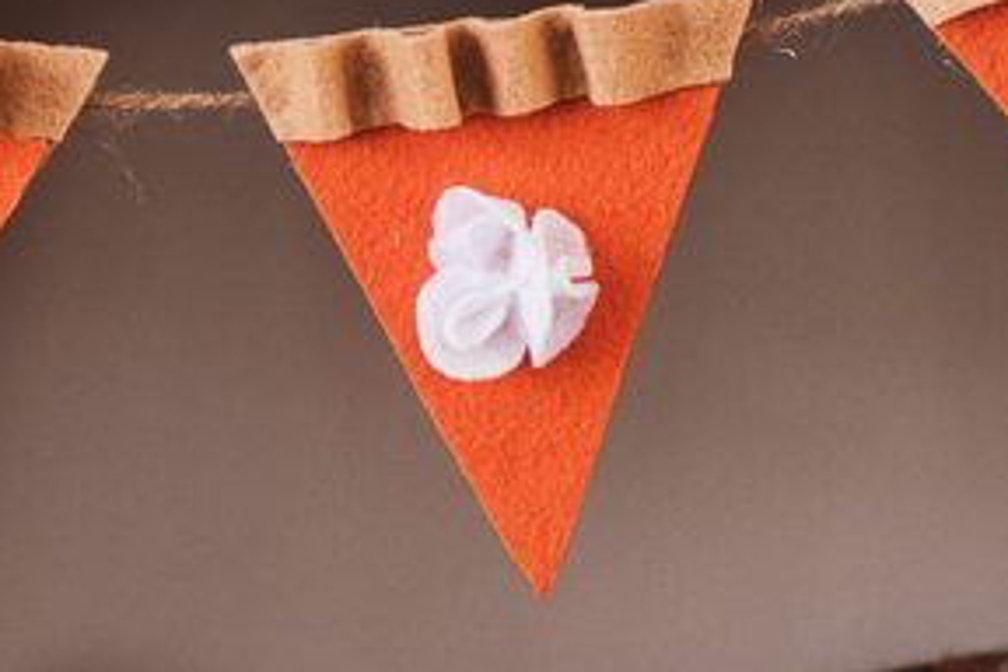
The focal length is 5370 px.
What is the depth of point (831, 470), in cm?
159.5
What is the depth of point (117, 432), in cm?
158.2
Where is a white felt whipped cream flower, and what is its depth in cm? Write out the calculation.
Location: (502, 288)
Endpoints: (463, 379), (540, 211)
Size in the image = sqrt((540 - 463)^2 + (379 - 211)^2) = 185 px
True size: about 4.3 cm
Depth = focal length * true size / size in the image = 5370 * 4.3 / 185 = 124.8 cm
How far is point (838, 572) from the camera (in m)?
1.600
